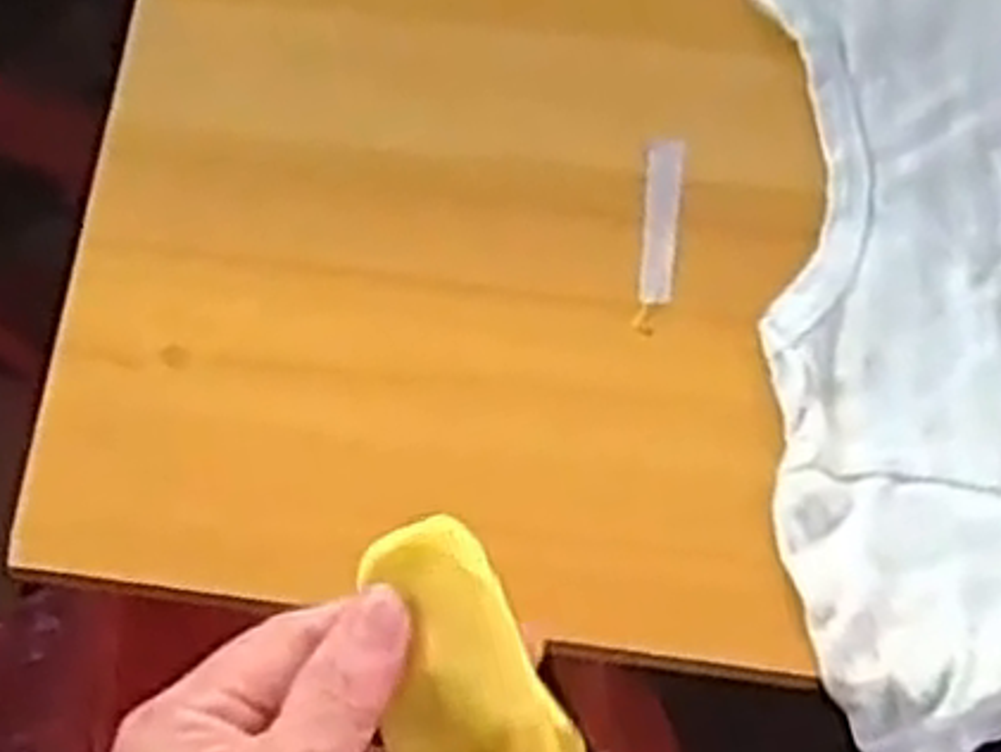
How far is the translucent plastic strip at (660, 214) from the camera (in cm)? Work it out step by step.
Edges: (667, 140), (655, 308)
Real size ≈ 5.3 cm
Size in the image = √((667 − 655)² + (308 − 140)²) = 168 px
Focal length ≈ 1590 px
Depth = focal length × real size / size in the image = 1590 × 5.3 / 168 = 50.2 cm
